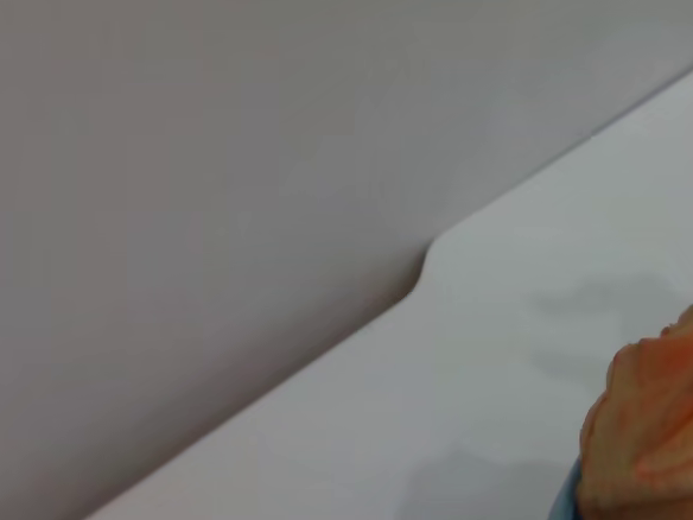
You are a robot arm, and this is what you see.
the wall seen at 189,163 to pixel 361,49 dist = 4 in
pixel 642,141 to pixel 165,384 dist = 15 in
pixel 337,233 to pixel 279,401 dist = 4 in
pixel 364,219 to pixel 161,169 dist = 5 in
measured depth of the wall seen at 189,163 = 11 in
